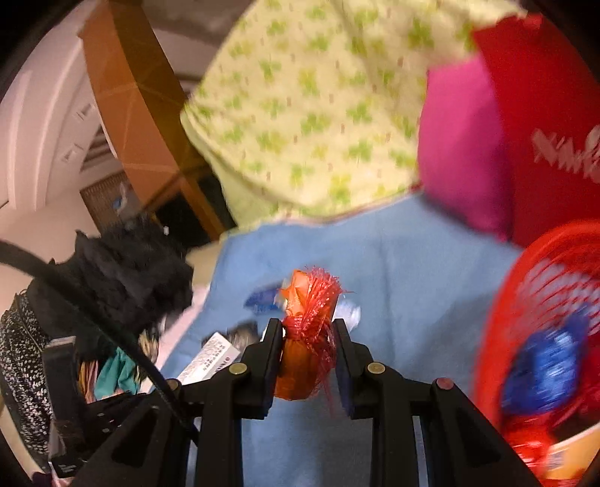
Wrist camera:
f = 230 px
Question: Which one is more distant from the lens: pixel (317, 378) or pixel (432, 111)?
Answer: Pixel (432, 111).

Question: Can you tell me which is farther away, pixel (462, 138) or pixel (318, 251)?
Answer: Pixel (318, 251).

Question: please estimate depth for pixel (290, 427)
In meters, please.
Answer: 0.222 metres.

